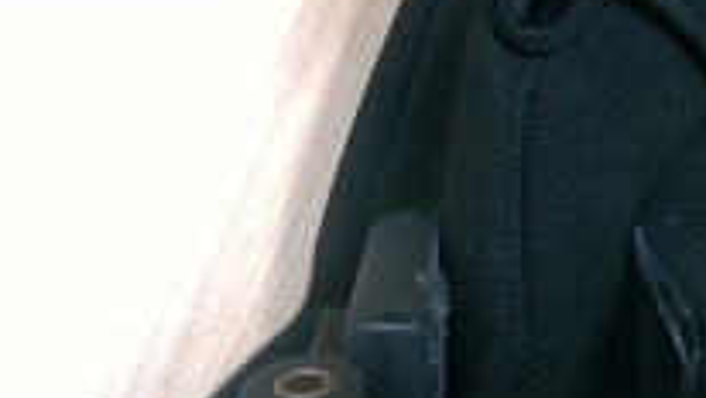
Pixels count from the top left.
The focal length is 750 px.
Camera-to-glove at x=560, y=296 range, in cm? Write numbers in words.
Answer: Nine centimetres.
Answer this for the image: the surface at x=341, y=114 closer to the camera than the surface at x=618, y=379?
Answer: No.
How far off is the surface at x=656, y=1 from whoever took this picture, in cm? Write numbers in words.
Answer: Nine centimetres.
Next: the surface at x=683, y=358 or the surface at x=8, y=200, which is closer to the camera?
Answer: The surface at x=683, y=358.
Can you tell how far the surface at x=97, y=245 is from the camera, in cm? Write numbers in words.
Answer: Fourteen centimetres.
